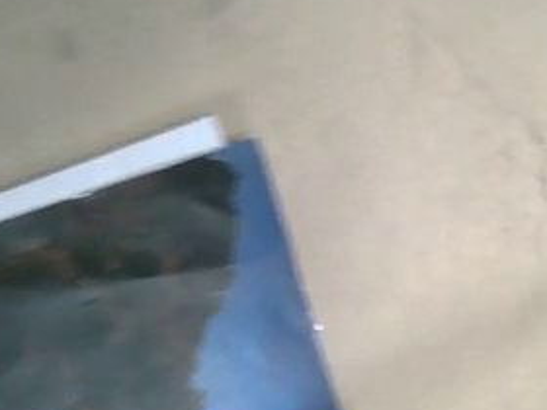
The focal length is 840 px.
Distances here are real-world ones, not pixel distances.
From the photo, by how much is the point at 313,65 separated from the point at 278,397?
0.128 m

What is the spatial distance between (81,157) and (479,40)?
0.194 meters

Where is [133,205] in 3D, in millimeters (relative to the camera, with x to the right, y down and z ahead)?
(-45, 1, 286)

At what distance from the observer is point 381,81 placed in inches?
13.78

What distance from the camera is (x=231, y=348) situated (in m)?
0.303

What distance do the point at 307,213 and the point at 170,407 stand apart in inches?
3.54

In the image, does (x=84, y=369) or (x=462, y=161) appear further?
(x=462, y=161)

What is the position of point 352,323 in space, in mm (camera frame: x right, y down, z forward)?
(32, 48, 336)

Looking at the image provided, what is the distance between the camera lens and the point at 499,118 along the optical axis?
387 mm

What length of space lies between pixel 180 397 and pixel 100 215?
6.8 centimetres

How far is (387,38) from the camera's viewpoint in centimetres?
35.3

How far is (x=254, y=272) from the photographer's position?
309mm

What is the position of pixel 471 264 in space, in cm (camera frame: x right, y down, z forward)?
(9.0, 2.7, 37.4)

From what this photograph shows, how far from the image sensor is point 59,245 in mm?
272

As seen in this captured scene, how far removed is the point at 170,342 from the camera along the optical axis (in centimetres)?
29.0

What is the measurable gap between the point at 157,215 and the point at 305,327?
0.073 m

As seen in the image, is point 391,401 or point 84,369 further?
point 391,401

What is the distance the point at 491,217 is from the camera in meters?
0.383

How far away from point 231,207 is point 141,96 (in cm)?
4.8

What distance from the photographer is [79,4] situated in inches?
11.12
